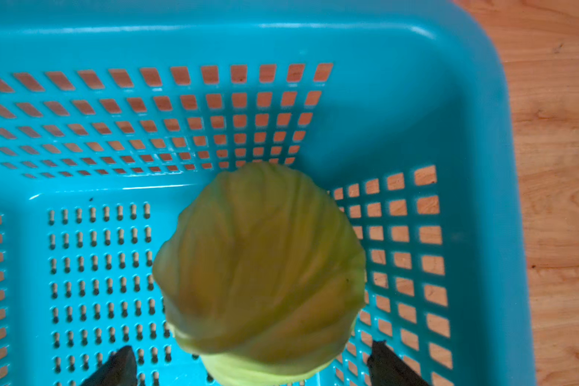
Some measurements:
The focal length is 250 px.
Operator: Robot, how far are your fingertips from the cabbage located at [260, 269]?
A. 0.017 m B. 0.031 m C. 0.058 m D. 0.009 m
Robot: B
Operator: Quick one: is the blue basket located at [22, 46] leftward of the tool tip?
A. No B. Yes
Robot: B
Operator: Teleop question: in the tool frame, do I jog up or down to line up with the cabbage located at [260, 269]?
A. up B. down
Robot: A
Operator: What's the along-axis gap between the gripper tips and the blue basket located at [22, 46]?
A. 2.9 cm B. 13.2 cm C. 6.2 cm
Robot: A
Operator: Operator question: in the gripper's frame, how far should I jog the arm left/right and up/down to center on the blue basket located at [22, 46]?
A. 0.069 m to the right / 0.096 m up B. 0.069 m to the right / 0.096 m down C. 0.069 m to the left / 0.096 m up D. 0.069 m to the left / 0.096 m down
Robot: C
